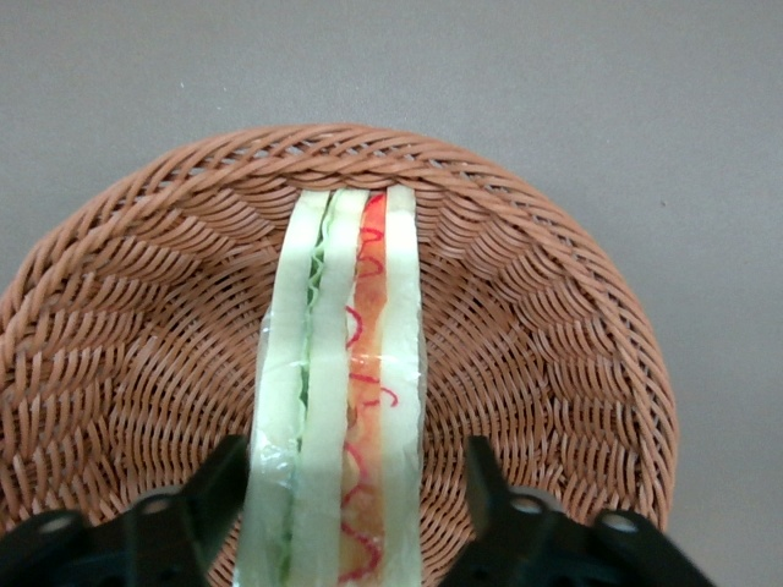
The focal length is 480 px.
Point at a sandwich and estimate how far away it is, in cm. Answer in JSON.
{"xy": [344, 391], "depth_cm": 14.3}
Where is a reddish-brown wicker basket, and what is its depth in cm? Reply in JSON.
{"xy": [124, 344], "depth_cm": 21.9}
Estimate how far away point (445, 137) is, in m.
0.23
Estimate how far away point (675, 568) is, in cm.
8.9
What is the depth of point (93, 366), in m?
0.21
